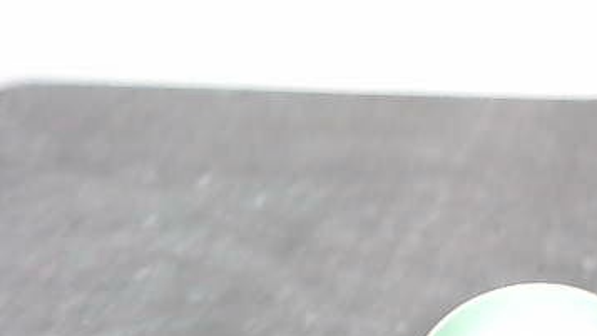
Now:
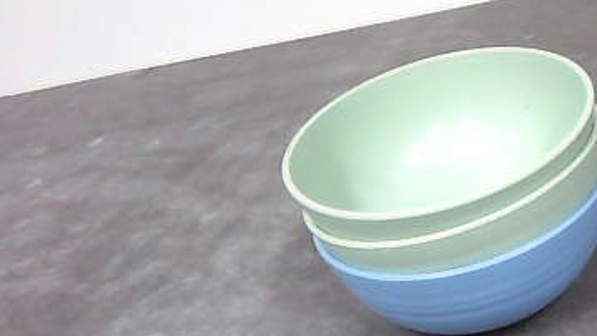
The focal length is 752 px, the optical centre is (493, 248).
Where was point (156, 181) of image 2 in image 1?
[262, 254]
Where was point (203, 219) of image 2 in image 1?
[306, 319]
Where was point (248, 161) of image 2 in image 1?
[344, 253]
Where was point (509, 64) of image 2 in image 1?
[592, 311]
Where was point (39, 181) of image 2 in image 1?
[154, 220]
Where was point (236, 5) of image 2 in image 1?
[336, 55]
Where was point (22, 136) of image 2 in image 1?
[131, 150]
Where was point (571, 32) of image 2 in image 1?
out of view
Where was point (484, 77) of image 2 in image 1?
[569, 311]
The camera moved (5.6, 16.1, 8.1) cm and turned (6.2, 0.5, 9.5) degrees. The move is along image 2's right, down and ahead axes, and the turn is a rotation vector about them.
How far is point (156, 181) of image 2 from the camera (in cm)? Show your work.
Same point in image 1: (262, 254)
Lens distortion: small
Without the rotation = (262, 254) rotated by (-6.2, -0.5, -9.5) degrees = (264, 375)
Shift in y = 375 - 181 = 194 px
Pixels from centre = 375 - 248 = 127 px
Depth = (focal length × move down - pixels from centre × move ahead) / shift = (752 × 16.1 - 127 × 8.1) / 194 = (12107.2 - 1028.7) / 194 = 11078.5 / 194 = 57.1 cm
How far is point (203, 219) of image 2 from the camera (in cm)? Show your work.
Same point in image 1: (306, 319)
Lens distortion: small
Without the rotation = (306, 319) rotated by (-6.2, -0.5, -9.5) degrees = (317, 433)
Shift in y = 433 - 219 = 214 px
Pixels from centre = 433 - 248 = 185 px
Depth = (focal length × move down - pixels from centre × move ahead) / shift = (752 × 16.1 - 185 × 8.1) / 214 = (12107.2 - 1498.5) / 214 = 10608.7 / 214 = 49.6 cm
